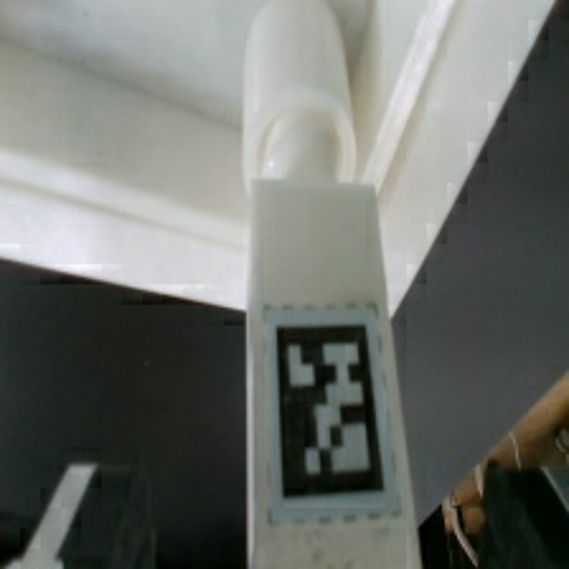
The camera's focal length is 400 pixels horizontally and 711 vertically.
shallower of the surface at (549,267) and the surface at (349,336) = the surface at (349,336)
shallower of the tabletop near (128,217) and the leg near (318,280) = the leg
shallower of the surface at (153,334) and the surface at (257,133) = the surface at (257,133)
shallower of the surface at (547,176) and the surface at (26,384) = the surface at (547,176)
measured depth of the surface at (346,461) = 3.0 in
